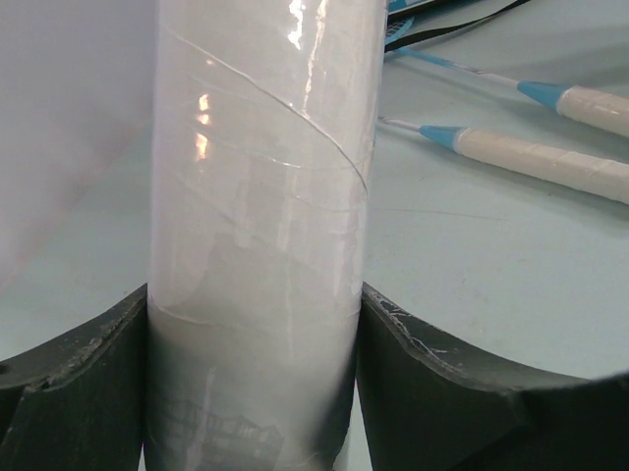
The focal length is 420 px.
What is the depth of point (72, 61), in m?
0.677
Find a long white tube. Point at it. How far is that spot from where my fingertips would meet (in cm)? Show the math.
Where the fingertips would meet: at (257, 287), depth ≈ 14.9 cm
Long white tube: at (265, 95), depth ≈ 8.8 cm
Ahead = object depth - fingertip depth = 8.8 - 14.9 = -6.1 cm
Right of the fingertips ≈ 0.3 cm
Down from the fingertips ≈ -4.7 cm
Distance = √(ahead² + right² + down²) = √((-6.1)² + 0.3² + (-4.7)²) = 7.7 cm
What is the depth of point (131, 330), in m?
0.105
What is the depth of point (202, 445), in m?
0.100
